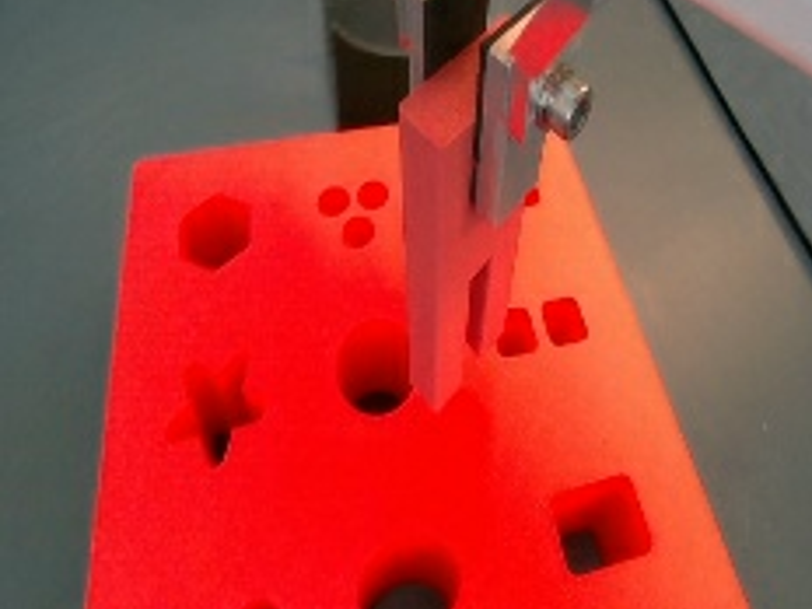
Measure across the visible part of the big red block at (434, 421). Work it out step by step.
True size ≈ 22.9 cm
Opposite edges: (110, 421), (673, 421)
Size in the image = 673 - 110 = 563 px
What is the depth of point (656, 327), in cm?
31.5
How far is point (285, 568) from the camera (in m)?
0.194
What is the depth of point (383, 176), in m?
0.286
